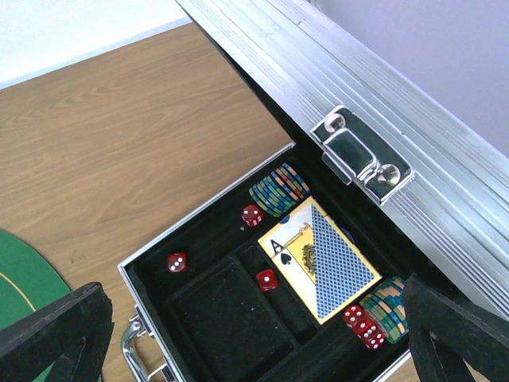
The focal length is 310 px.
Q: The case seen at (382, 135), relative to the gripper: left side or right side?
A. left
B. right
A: B
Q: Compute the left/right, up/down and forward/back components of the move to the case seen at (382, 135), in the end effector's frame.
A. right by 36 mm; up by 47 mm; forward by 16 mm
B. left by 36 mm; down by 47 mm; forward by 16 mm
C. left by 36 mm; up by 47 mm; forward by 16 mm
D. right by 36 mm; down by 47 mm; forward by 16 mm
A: A
